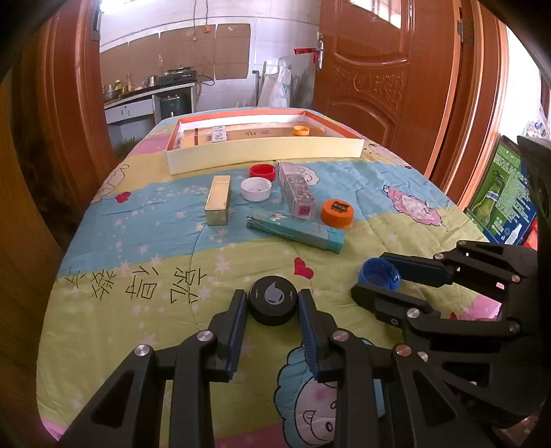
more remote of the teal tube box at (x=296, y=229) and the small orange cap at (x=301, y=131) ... the small orange cap
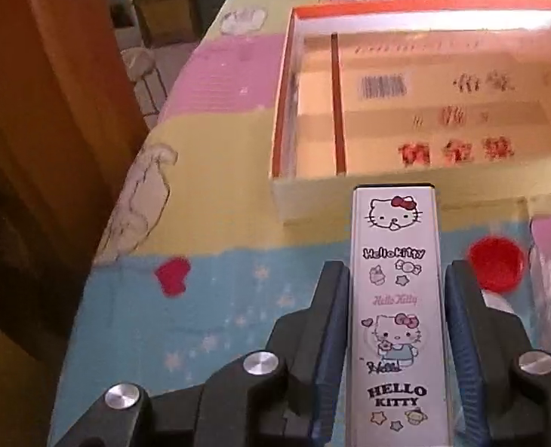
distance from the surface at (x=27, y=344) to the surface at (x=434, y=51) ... 368 mm
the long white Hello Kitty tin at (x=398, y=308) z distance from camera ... 112 mm
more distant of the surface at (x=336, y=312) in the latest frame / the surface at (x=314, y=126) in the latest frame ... the surface at (x=314, y=126) in the latest frame
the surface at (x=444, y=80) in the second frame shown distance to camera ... 318 mm
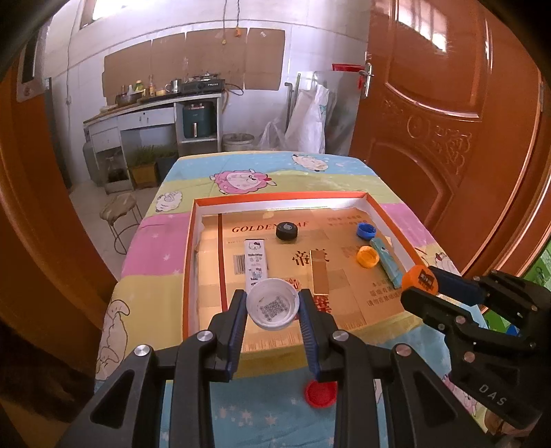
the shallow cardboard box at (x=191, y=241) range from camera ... 247 mm
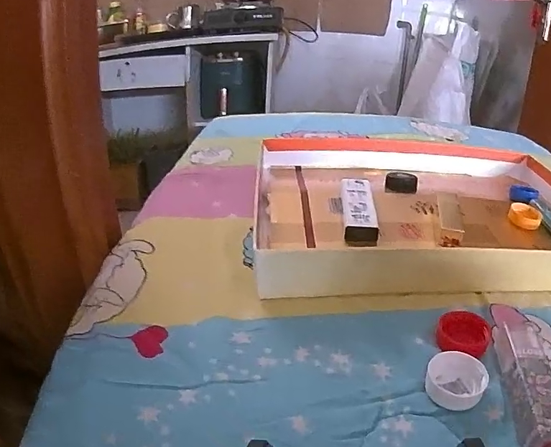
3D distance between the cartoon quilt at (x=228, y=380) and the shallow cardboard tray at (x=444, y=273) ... 144 mm
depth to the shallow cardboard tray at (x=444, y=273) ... 253 mm
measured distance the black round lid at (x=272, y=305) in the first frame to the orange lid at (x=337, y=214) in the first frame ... 101 mm
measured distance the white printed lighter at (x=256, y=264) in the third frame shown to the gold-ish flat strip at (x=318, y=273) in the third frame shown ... 75 mm
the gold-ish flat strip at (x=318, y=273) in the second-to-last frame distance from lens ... 248 mm
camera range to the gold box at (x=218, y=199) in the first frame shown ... 175 mm
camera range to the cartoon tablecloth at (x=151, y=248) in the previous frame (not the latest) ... 261 mm
